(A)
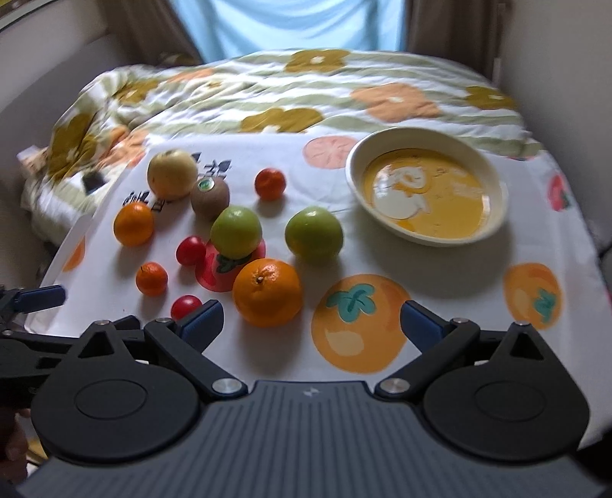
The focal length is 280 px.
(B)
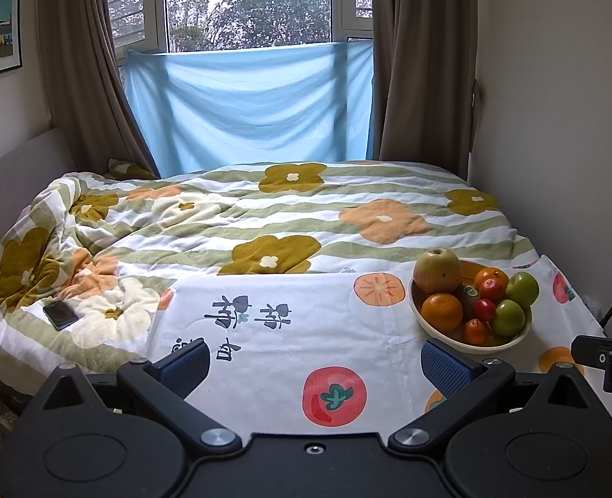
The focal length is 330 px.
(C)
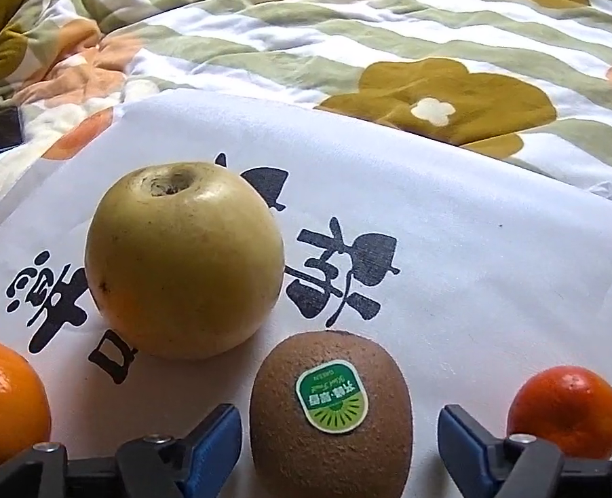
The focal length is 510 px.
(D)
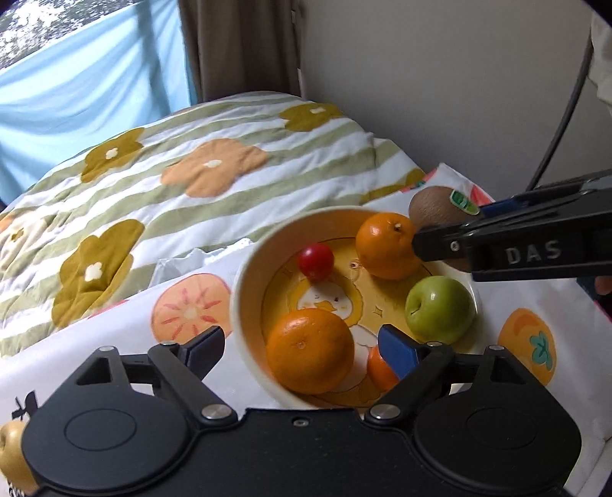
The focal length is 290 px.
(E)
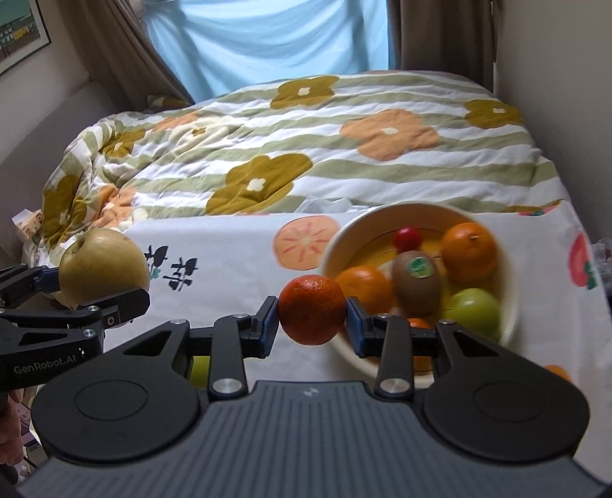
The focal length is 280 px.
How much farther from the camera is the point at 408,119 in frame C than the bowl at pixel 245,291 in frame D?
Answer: 359 millimetres
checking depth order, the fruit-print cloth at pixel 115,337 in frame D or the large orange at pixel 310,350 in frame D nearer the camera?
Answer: The large orange
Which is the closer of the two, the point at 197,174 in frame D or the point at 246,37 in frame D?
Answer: The point at 197,174 in frame D
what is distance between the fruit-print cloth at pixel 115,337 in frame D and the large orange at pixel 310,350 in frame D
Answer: 190 millimetres
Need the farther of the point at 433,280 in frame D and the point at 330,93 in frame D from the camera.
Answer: The point at 330,93 in frame D
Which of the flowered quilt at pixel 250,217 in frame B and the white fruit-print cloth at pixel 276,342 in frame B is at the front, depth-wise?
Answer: The white fruit-print cloth
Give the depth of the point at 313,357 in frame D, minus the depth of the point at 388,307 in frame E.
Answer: -66 millimetres
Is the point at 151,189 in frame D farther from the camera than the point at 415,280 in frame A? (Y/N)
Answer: Y
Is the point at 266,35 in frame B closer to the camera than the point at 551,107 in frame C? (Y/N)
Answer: N
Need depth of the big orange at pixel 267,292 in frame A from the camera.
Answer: 222 millimetres
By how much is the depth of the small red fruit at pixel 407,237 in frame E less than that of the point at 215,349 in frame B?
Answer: 140 millimetres
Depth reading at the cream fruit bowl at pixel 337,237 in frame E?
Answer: 293 millimetres
